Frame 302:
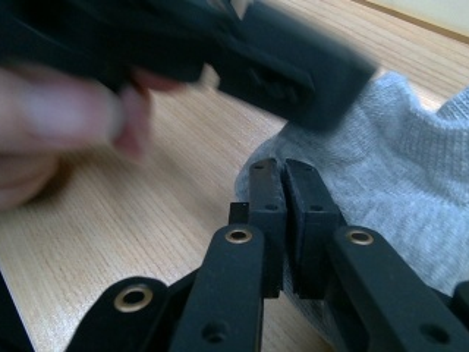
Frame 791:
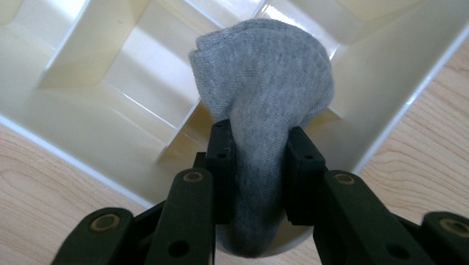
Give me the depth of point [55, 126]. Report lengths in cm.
8.4
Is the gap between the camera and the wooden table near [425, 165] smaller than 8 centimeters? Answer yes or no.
no
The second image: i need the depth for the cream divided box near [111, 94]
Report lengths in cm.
14.3
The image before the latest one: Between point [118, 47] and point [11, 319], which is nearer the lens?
point [118, 47]
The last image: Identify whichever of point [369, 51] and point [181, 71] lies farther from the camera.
point [181, 71]
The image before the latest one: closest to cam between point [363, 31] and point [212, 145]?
point [212, 145]
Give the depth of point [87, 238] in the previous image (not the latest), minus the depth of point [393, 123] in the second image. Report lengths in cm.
4.8
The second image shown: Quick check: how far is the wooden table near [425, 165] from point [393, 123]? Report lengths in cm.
12.4
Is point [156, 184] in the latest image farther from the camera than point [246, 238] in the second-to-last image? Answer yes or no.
yes
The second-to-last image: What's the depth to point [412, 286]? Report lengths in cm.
5.3
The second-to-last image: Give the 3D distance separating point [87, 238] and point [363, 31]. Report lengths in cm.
17.1
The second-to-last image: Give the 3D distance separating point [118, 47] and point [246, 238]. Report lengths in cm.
4.7
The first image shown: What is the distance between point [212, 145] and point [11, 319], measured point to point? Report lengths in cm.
10.0
